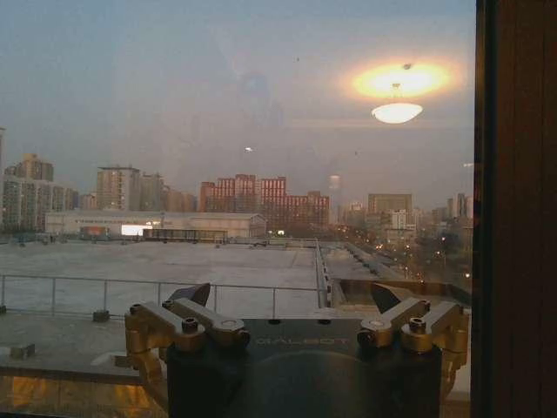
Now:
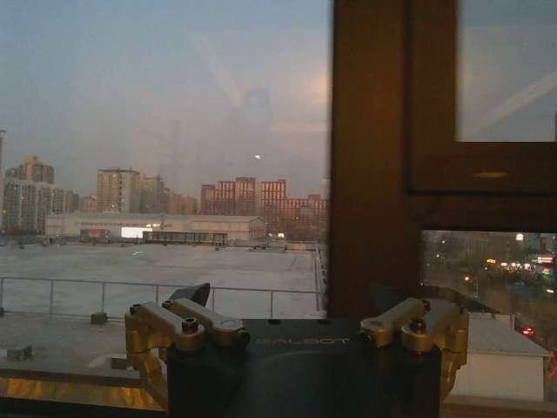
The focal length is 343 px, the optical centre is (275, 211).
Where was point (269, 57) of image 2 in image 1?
[270, 52]
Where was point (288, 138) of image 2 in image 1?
[289, 135]
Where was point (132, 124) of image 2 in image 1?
[130, 119]
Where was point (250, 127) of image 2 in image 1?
[250, 123]
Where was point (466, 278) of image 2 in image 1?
[467, 275]
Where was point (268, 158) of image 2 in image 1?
[269, 154]
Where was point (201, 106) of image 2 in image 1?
[200, 101]
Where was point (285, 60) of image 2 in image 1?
[287, 55]
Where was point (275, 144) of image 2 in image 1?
[276, 141]
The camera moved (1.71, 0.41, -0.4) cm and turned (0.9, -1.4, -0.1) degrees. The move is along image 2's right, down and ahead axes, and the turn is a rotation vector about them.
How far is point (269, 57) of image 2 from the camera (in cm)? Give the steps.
Same point in image 1: (270, 52)
Lens distortion: small
With the camera's turn undone = (270, 52) rotated by (-0.9, 1.4, 0.1) degrees = (279, 59)
Shift in x = 279 - 269 = 10 px
Pixels from centre = 279 - 275 = 4 px
Depth = (focal length * move right - pixels from centre * move ahead) / shift = (343 * 1.71 - 4 * (-0.4)) / 10 = (586.53 - (-1.6)) / 10 = 588.13 / 10 = 58.8 cm
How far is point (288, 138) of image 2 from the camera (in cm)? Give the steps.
Same point in image 1: (289, 135)
Lens distortion: small
With the camera's turn undone = (289, 135) rotated by (-0.9, 1.4, 0.1) degrees = (297, 141)
Shift in x = 297 - 288 = 9 px, too small to triangulate
Depth by eye ≈ 60.7 cm
